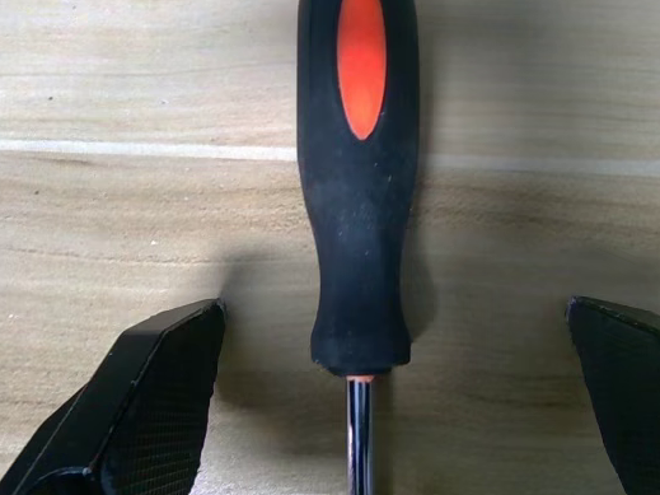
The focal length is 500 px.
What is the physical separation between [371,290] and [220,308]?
0.031 metres

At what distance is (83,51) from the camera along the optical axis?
126mm

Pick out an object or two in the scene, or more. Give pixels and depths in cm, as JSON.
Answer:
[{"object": "screwdriver", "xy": [360, 181], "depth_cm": 9.6}]

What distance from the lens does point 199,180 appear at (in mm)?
117

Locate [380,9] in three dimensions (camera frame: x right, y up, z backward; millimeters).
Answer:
(10, 47, -100)

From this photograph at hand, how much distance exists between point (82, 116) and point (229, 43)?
39mm

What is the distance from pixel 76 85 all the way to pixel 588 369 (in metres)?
0.129

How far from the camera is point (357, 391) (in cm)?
9.5

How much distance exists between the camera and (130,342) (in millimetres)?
74

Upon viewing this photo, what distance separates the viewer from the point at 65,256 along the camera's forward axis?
0.376ft

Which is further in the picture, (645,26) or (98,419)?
(645,26)

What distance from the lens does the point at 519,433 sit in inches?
3.83

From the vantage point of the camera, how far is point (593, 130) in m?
0.110

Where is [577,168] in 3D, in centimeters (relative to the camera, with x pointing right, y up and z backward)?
(5.5, 1.7, -10.8)

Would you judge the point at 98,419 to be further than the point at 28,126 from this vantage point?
No

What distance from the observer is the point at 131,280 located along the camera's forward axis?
113 millimetres

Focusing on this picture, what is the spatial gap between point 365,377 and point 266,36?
0.083 meters

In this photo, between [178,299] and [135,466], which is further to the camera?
[178,299]
